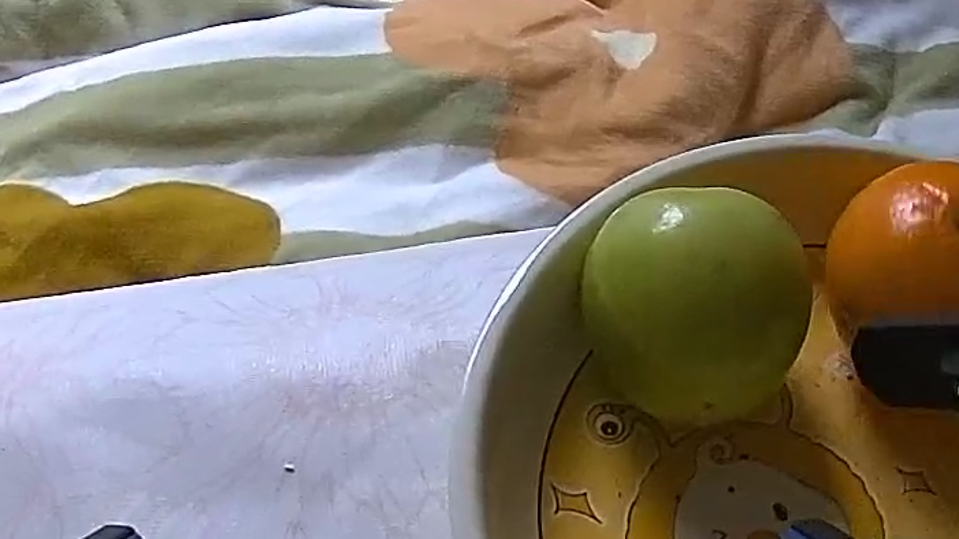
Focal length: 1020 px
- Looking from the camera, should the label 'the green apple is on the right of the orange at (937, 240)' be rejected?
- yes
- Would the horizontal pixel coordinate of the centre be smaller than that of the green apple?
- yes
